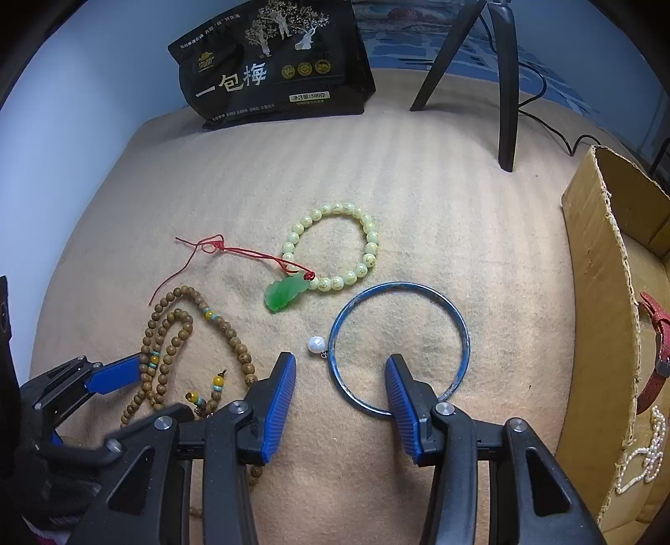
- The small pearl pendant at (316,345) is how far from the camera?
A. 0.064 metres B. 0.129 metres
- B
- Order the surface at (460,396) and the green jade pendant at (284,296) by distance to the camera: which is closest?
A. the green jade pendant at (284,296) B. the surface at (460,396)
- B
- How far away does the blanket at (419,189) sit from the point where this was shot?
A. 0.165 metres B. 0.282 metres C. 0.096 metres
- A
